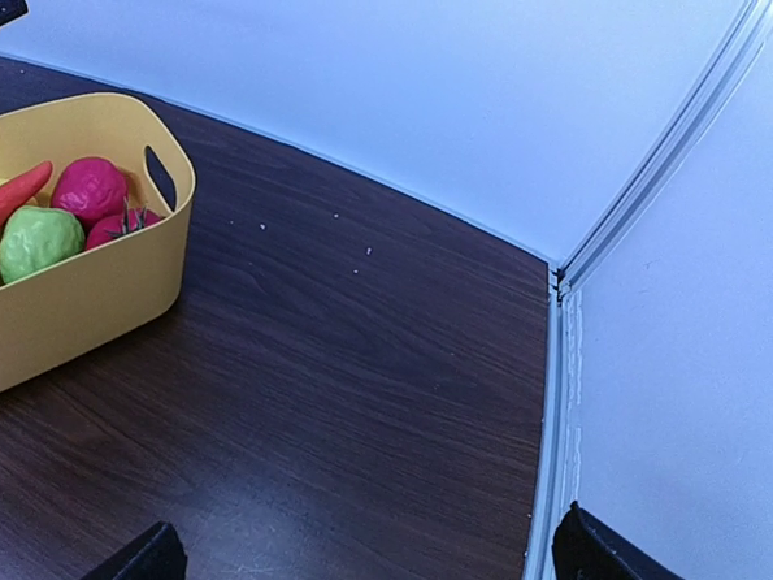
Could you estimate how far the basket at 73,314 is from the camera?
Answer: That's 24.5 cm.
hmm, the basket at 73,314... left of my hand or right?
Answer: I'm going with left.
